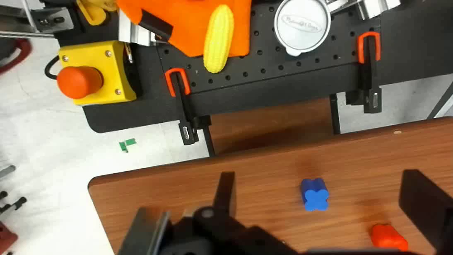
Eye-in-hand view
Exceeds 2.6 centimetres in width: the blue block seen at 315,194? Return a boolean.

True

